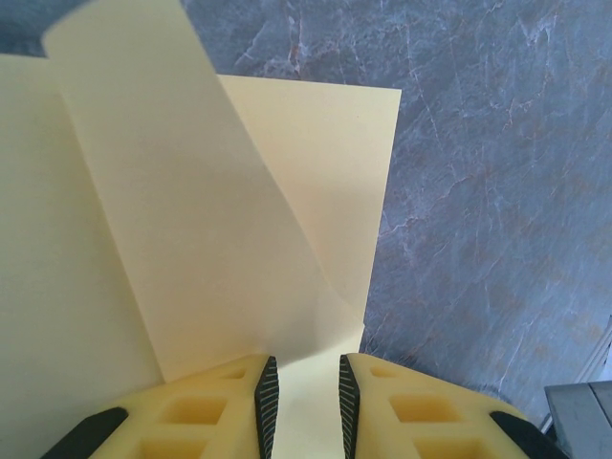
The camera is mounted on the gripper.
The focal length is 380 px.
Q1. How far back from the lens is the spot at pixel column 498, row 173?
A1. 154 mm

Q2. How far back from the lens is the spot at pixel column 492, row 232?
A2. 165 mm

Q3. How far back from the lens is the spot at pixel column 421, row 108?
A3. 109 mm

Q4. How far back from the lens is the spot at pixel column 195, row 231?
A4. 72 mm

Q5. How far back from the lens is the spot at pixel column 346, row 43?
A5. 85 mm

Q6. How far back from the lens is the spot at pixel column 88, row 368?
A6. 65 mm

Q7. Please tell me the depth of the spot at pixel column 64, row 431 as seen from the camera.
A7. 64 mm

